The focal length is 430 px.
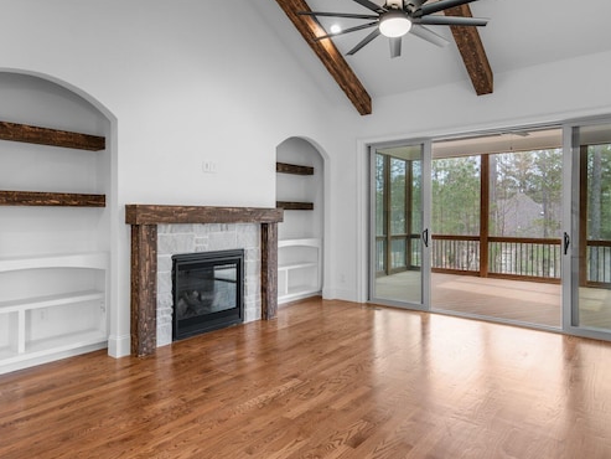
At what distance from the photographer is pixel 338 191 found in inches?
255

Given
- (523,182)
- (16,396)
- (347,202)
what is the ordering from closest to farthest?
(16,396)
(347,202)
(523,182)

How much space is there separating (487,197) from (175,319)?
24.4 ft

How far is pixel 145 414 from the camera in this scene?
2.86 meters

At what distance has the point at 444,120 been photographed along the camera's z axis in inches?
214

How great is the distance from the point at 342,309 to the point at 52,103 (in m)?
4.11

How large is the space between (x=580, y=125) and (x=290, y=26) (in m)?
3.60

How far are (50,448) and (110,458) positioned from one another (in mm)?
400

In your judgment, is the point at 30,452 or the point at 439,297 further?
the point at 439,297

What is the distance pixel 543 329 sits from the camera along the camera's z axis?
4.85 meters

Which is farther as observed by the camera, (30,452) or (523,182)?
(523,182)

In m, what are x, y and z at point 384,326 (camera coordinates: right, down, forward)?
(0.93, 1.14, 4.99)

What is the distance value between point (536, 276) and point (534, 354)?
5.46 metres

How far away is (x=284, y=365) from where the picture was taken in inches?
148

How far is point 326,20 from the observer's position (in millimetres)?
5024

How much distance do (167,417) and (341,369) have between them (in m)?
1.46

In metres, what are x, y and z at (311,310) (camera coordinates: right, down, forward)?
(0.09, 1.10, 5.80)

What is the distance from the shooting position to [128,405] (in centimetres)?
301

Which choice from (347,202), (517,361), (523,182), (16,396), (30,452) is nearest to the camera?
(30,452)

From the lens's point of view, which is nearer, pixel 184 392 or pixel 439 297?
pixel 184 392

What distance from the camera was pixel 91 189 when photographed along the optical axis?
4295 mm

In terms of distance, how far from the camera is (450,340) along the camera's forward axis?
444 centimetres

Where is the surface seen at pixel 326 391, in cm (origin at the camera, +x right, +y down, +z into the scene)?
(16, 120, 320)
